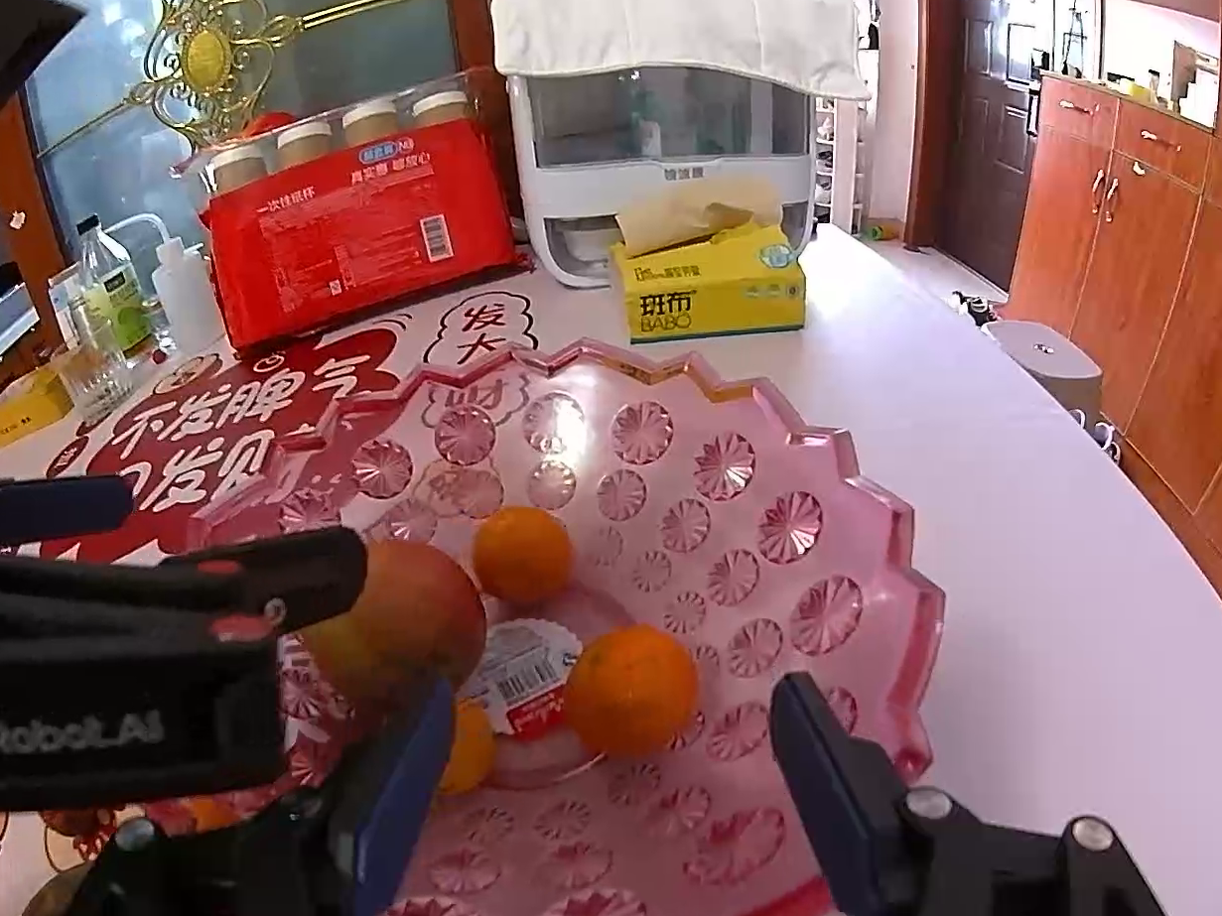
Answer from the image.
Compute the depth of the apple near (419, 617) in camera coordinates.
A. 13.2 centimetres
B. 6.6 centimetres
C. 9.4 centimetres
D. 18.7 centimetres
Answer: D.
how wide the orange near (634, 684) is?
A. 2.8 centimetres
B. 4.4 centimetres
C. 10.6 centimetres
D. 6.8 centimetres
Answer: B.
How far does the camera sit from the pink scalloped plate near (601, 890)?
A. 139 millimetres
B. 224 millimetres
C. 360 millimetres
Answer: A.
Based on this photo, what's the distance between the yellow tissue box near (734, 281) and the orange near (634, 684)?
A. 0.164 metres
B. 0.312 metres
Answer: B.
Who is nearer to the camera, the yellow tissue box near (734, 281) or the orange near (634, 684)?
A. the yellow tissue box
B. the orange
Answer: B.
